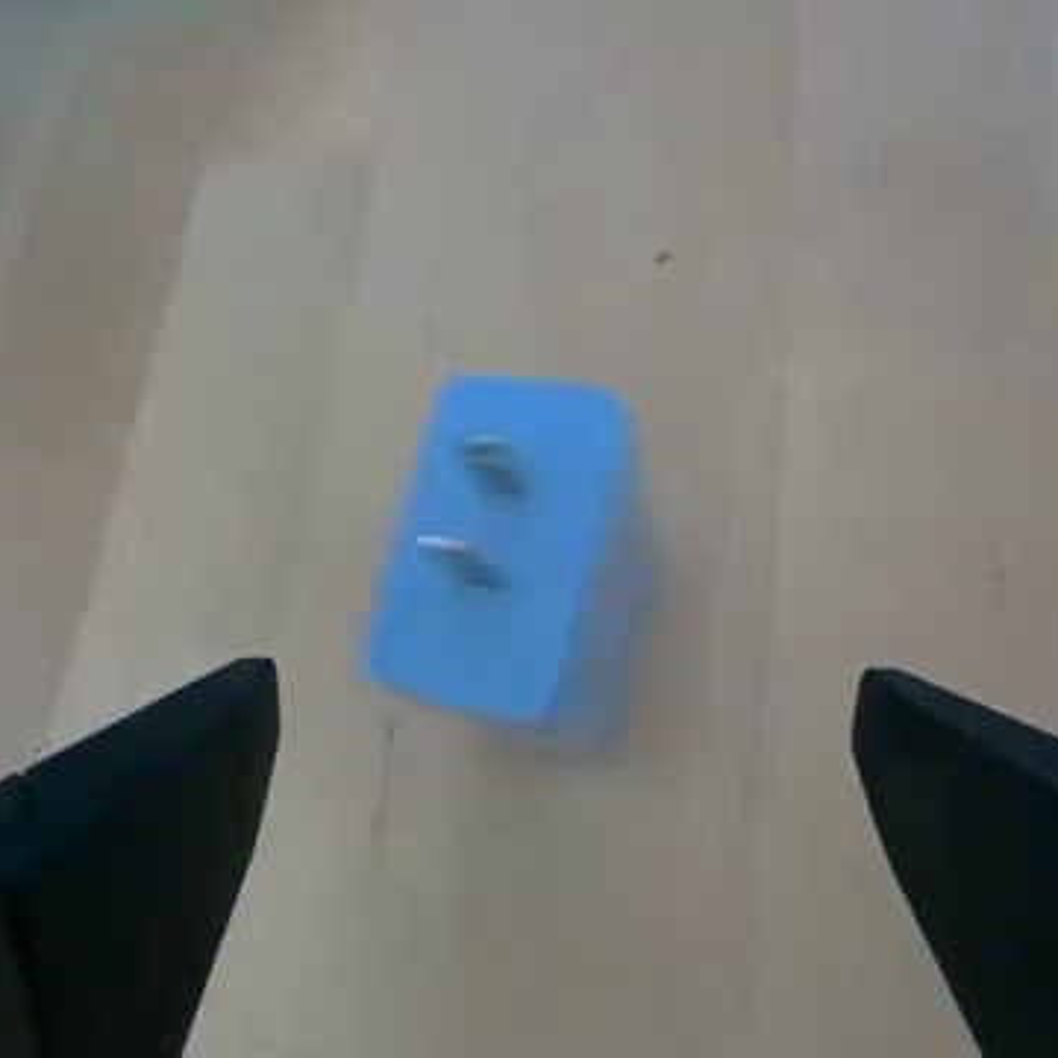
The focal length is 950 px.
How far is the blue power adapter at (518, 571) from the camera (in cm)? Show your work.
Actual size ≈ 4.6 cm
Opposite edges: (486, 722), (560, 383)
Size in the image = √((560 - 486)² + (722 - 383)²) = 347 px
Depth = focal length · actual size / size in the image = 950 · 4.6 / 347 = 12.6 cm
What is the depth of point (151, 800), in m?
0.076
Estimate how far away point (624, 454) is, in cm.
12.7
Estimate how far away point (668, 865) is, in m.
0.157
